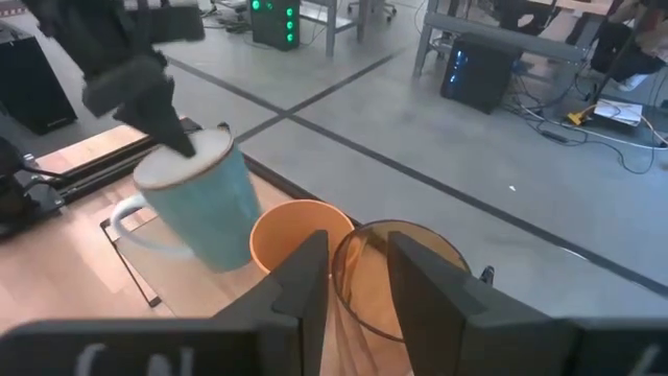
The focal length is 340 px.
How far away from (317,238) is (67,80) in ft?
11.312

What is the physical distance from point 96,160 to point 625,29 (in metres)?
3.633

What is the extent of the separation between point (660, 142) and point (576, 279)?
1.648 metres

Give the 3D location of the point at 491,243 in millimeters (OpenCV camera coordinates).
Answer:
(816, 298, 1737)

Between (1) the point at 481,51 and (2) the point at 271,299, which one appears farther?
(1) the point at 481,51

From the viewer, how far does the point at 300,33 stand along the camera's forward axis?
3.543 meters

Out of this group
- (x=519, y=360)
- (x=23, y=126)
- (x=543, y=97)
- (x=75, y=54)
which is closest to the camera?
(x=519, y=360)

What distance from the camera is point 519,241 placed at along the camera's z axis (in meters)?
1.754

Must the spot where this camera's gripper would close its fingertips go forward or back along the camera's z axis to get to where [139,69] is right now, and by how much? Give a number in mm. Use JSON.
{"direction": "forward", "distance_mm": 124}

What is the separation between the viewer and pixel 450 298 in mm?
66

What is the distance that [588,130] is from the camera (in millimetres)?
2581

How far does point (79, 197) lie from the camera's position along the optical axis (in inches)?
25.70

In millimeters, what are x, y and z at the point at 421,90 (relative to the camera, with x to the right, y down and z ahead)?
(784, -847, 2998)

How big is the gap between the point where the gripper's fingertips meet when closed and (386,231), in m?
0.137

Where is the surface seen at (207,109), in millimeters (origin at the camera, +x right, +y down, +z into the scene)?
(-959, -586, 2580)

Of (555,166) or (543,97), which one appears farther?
(543,97)

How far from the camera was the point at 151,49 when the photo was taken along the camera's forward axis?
288mm

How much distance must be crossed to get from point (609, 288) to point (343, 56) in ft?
9.402

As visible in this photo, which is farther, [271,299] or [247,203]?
[247,203]

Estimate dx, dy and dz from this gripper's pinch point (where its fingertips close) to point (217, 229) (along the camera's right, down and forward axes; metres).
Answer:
(-0.116, 0.021, 0.201)

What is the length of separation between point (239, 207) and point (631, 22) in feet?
11.614

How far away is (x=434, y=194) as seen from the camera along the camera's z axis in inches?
78.72

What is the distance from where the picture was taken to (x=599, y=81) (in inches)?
117.54

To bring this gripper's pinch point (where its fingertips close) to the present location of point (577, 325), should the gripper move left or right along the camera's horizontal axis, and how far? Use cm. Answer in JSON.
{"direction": "right", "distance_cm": 1.7}

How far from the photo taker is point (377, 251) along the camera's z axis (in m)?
0.248

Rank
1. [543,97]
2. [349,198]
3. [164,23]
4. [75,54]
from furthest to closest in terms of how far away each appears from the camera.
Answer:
[543,97], [349,198], [164,23], [75,54]

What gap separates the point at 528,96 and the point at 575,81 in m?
0.551
